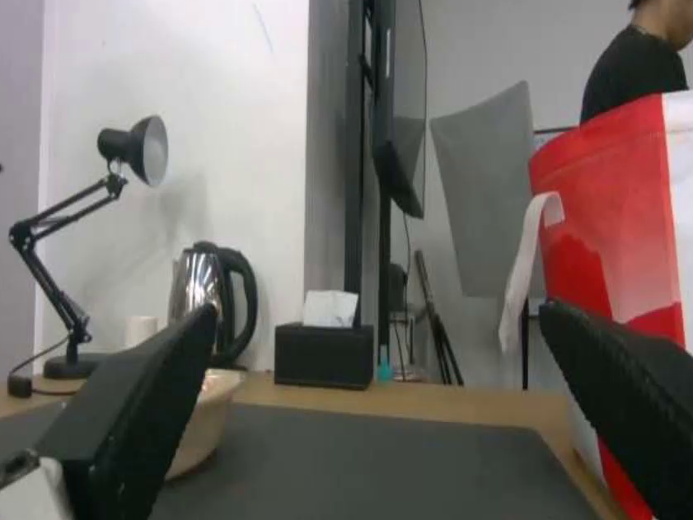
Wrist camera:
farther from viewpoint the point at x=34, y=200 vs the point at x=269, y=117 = The point at x=34, y=200
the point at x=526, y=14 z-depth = 3011mm
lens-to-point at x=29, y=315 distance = 1137mm
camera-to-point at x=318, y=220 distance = 1042mm
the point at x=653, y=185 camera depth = 305mm
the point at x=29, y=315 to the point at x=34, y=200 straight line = 246mm
